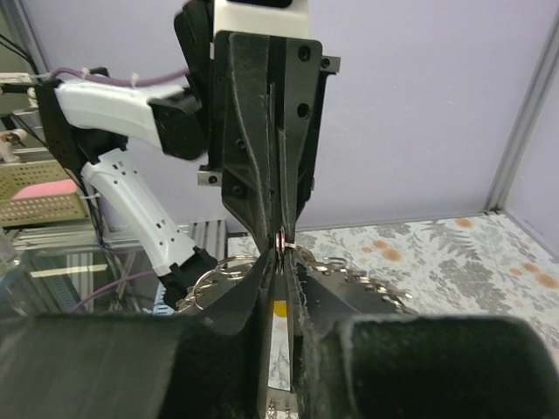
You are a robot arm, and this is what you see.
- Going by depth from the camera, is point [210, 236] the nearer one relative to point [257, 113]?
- no
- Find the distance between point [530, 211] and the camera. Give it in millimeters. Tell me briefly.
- The depth is 817 millimetres.
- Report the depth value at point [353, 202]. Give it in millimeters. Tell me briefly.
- Maybe 877 millimetres.
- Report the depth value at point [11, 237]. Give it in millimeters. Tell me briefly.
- It's about 829 millimetres away.
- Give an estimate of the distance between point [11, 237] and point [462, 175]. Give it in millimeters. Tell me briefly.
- I'd say 1134 millimetres.
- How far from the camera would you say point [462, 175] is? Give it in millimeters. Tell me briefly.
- 866 millimetres or so.
